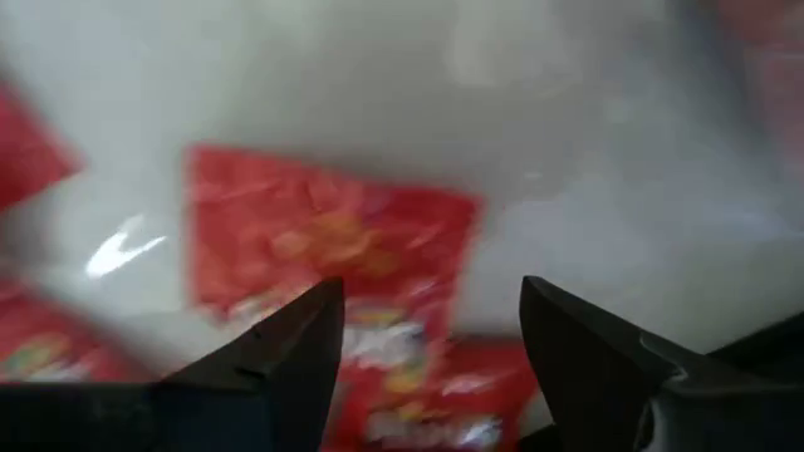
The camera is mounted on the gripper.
(1) If the arm adds an item to the right end of the row formed by the red packet at (297, 224) and the small red crinkly candy at (38, 163), which one does it go next to, the small red crinkly candy at (38, 163) or the red packet at (297, 224)?
[a] the red packet
[b] the small red crinkly candy
Solution: a
(2) Which word, right or left, makes 'the red packet at (297, 224) is not to the ___ of the gripper' false from the camera's view?
[a] left
[b] right
Solution: a
